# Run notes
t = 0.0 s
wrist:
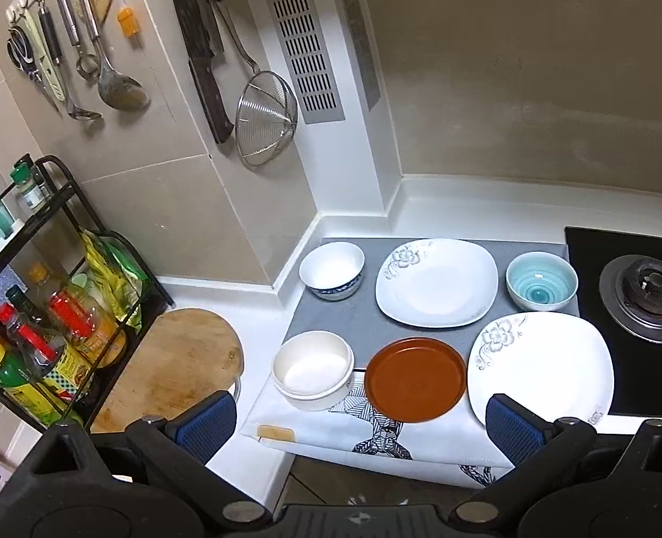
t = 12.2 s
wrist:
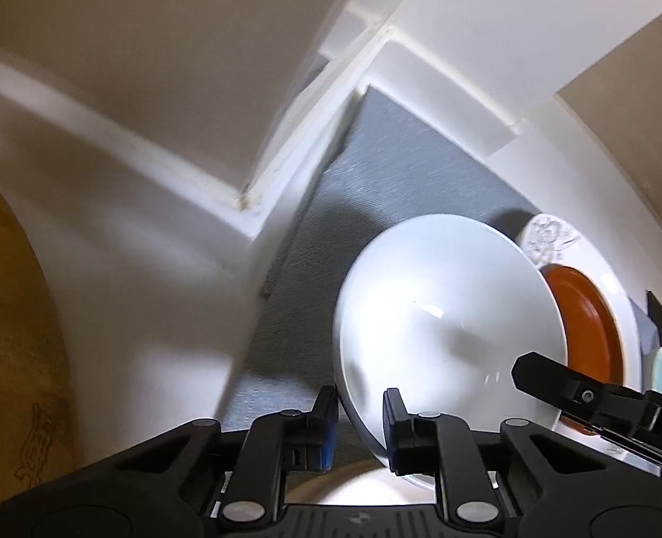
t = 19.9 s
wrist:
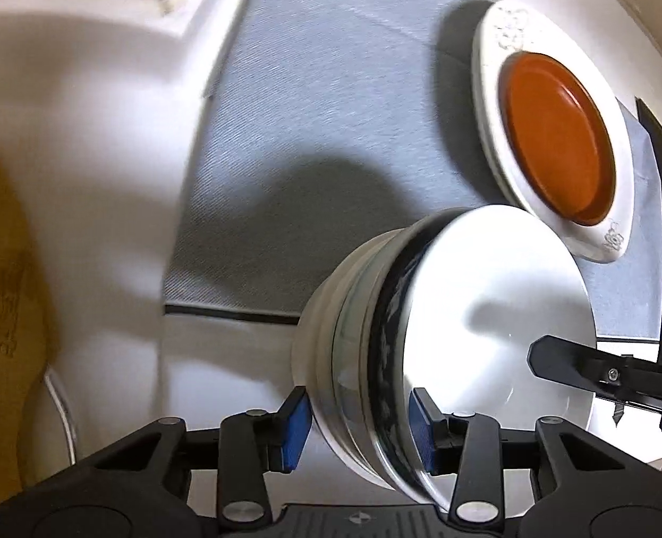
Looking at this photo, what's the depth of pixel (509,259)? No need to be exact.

16 centimetres

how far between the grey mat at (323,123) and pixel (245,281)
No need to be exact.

9 centimetres

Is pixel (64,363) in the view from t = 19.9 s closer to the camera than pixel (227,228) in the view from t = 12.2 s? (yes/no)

yes

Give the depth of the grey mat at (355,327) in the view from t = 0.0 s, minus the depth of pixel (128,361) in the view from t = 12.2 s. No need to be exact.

49 centimetres

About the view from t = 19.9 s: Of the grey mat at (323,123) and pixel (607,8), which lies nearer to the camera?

the grey mat at (323,123)

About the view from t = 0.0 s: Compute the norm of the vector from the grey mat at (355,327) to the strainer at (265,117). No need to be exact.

38 centimetres

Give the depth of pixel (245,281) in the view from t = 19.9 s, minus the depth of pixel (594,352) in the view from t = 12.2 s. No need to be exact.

-11 centimetres

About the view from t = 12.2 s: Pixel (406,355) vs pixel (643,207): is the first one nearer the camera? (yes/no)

yes

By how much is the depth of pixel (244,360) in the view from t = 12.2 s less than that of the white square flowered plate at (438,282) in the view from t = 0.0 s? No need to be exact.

49 centimetres

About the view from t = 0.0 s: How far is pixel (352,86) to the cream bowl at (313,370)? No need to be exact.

48 centimetres

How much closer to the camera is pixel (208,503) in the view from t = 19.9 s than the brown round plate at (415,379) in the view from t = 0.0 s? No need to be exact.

39 centimetres

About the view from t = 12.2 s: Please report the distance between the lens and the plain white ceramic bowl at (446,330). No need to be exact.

18 centimetres

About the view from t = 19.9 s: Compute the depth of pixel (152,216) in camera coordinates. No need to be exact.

17 centimetres

